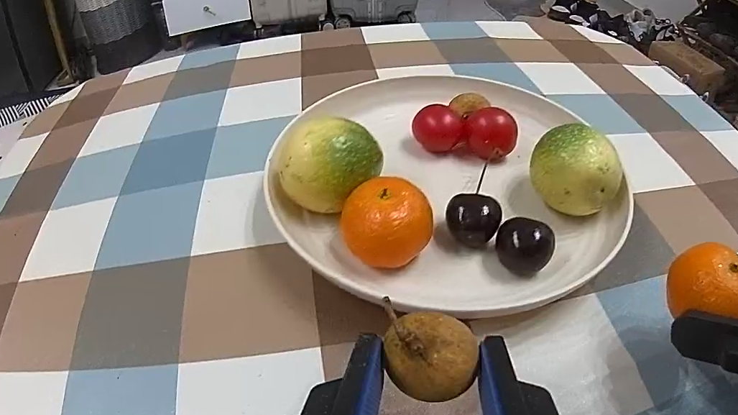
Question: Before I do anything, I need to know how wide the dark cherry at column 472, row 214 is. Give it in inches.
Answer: about 1.2 inches

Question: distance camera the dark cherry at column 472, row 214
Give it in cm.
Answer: about 23.8 centimeters

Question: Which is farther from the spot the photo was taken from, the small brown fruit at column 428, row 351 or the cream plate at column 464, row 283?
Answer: the cream plate

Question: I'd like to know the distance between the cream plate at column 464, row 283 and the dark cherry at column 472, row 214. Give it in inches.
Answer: about 1.5 inches

